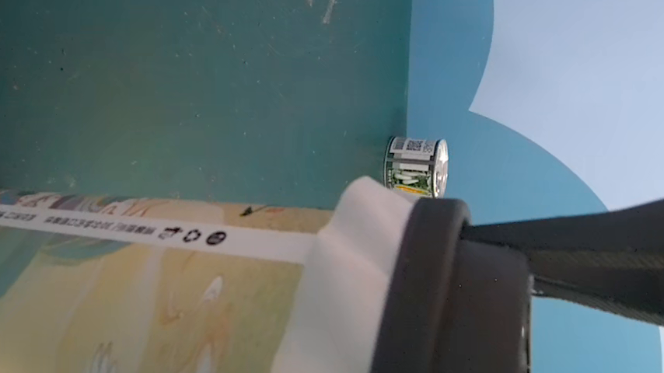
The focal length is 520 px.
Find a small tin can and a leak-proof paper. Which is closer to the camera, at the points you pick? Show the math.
Small tin can: pixel (414, 167), depth ≈ 57.2 cm
Leak-proof paper: pixel (333, 361), depth ≈ 8.2 cm
Depths: 8.2 < 57.2
Closer to the camera: leak-proof paper
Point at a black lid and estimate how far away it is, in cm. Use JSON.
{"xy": [430, 361], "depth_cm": 8.0}
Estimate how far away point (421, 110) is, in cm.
67.5
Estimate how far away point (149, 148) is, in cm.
26.3
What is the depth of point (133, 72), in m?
0.248
